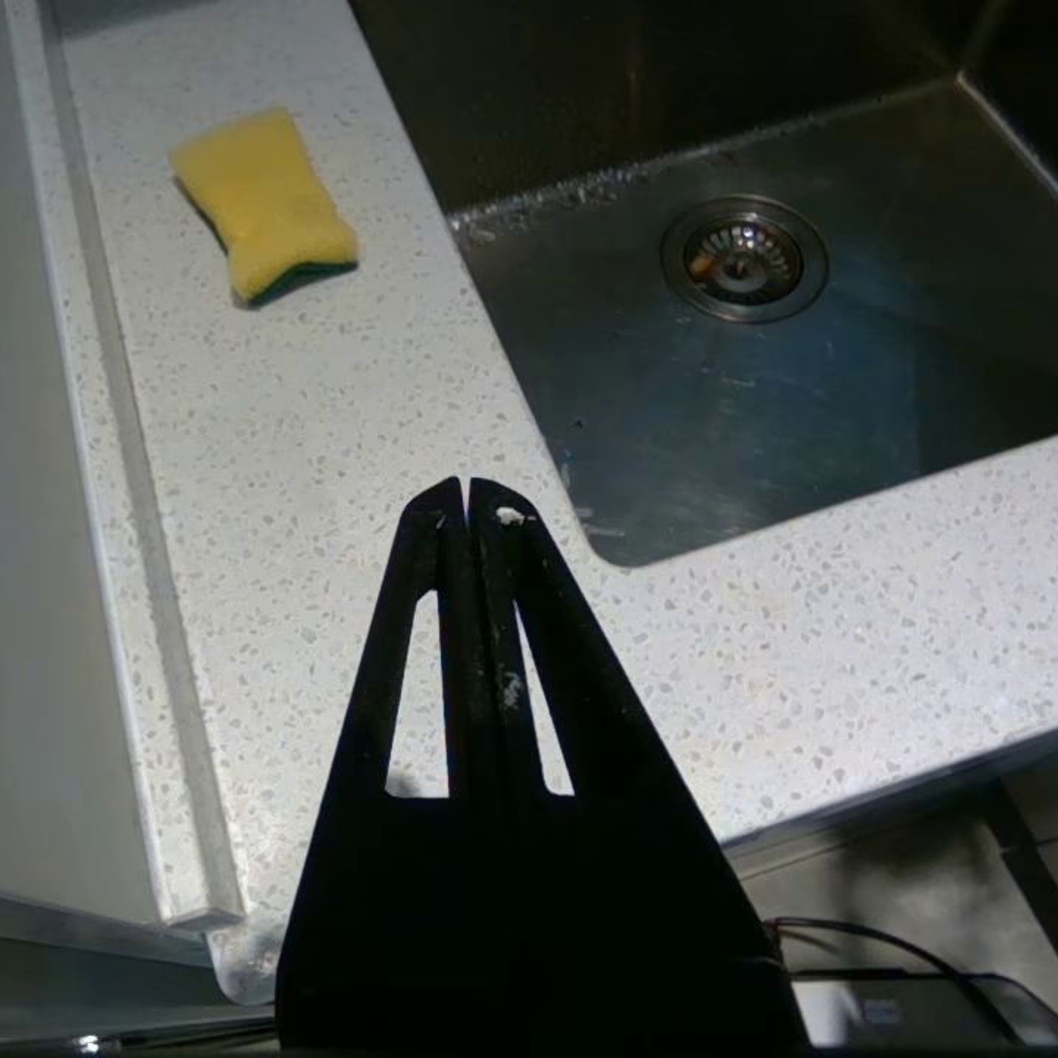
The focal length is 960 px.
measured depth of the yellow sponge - 414 mm
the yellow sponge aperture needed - 48 mm
